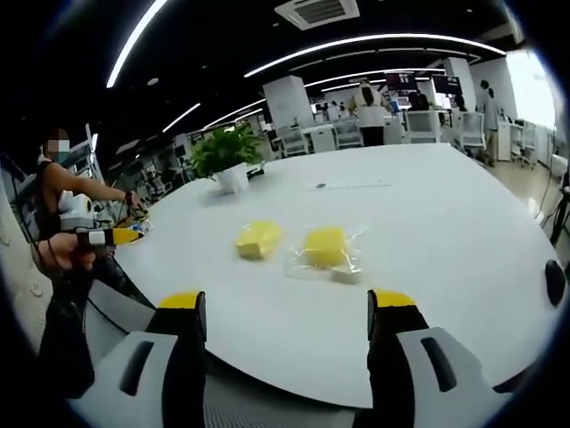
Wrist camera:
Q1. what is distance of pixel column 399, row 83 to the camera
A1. Somewhere near 2227 millimeters.

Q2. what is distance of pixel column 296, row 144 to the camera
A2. Somewhere near 3391 millimeters.

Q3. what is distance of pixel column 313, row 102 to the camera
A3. Somewhere near 5792 millimeters.

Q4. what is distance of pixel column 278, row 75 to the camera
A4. Somewhere near 4760 millimeters.

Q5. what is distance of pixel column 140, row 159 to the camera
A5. Somewhere near 4561 millimeters.

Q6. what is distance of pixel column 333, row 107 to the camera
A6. Somewhere near 5078 millimeters.

